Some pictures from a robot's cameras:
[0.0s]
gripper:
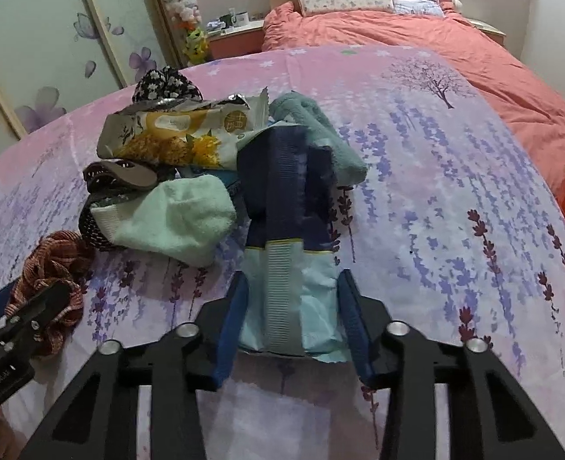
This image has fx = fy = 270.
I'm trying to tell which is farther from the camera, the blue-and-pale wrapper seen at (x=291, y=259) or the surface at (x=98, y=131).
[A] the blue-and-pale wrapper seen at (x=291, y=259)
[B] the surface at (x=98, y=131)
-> [B]
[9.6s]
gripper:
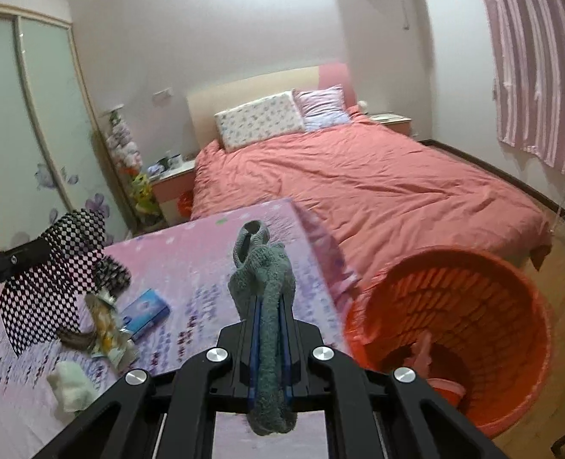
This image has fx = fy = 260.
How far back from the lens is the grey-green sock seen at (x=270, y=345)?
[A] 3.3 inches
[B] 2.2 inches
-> [A]
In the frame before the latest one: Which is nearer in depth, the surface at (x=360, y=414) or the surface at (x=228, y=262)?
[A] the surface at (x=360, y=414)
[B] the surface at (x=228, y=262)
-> [A]
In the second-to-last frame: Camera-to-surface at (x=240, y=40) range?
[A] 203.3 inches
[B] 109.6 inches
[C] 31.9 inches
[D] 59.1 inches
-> [D]
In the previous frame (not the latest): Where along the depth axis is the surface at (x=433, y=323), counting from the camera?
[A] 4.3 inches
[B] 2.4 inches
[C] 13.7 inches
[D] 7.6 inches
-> [A]
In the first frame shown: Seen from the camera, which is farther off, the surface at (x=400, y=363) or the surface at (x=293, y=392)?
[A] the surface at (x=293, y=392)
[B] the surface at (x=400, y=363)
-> [A]
